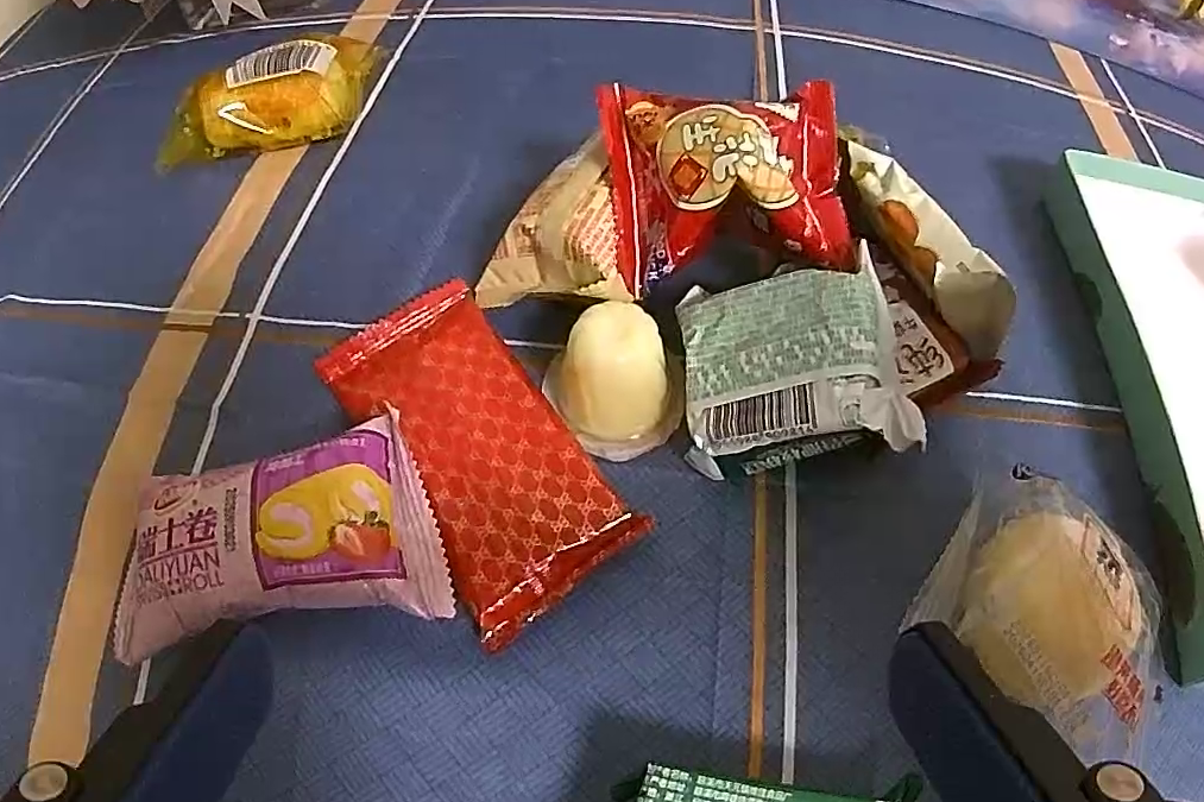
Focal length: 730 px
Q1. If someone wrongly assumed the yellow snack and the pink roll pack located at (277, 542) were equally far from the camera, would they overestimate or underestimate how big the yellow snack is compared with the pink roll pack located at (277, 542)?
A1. underestimate

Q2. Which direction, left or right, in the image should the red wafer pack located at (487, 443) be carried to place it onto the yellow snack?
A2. left

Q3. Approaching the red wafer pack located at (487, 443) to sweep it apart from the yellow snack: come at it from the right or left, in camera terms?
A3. left

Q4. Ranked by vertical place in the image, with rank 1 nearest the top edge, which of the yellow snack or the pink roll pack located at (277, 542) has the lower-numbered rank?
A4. the yellow snack

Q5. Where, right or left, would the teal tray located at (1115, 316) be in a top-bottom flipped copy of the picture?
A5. right

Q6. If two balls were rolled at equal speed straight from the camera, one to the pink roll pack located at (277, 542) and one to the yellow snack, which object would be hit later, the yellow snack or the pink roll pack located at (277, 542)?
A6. the yellow snack

